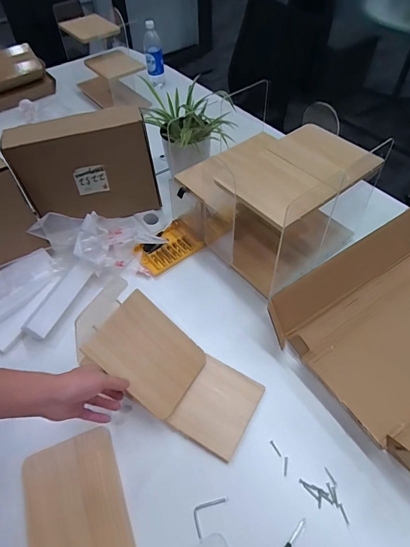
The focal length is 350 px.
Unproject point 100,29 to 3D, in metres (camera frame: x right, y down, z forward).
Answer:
(-0.392, -0.918, 1.330)

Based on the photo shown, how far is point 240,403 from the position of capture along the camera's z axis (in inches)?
26.77

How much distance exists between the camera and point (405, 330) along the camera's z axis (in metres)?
0.765

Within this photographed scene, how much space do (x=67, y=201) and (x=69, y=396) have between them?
618 mm

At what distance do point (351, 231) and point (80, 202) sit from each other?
2.394 ft

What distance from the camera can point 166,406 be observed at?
0.657 metres

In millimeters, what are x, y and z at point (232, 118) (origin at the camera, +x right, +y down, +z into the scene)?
(79, -440, 1003)

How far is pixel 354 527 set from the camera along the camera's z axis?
558 millimetres

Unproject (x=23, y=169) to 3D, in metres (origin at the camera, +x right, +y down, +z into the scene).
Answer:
(-0.448, -0.257, 0.875)

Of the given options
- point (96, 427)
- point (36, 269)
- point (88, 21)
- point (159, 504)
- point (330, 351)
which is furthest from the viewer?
point (88, 21)

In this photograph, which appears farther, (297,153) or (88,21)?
(88,21)

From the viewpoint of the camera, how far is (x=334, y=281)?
789mm

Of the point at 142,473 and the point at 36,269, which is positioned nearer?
the point at 142,473

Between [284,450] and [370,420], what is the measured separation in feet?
0.553

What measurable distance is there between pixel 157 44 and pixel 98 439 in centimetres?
142.1

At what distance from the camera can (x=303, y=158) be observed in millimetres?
802

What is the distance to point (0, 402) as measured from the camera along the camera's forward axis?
1.453 ft

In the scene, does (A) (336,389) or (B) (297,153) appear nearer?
(A) (336,389)

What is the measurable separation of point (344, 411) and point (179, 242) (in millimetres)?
544

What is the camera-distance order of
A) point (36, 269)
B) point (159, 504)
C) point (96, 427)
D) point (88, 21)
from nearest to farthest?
1. point (159, 504)
2. point (96, 427)
3. point (36, 269)
4. point (88, 21)

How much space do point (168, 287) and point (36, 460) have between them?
17.60 inches

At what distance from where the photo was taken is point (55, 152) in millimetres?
851

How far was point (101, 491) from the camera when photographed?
620 mm
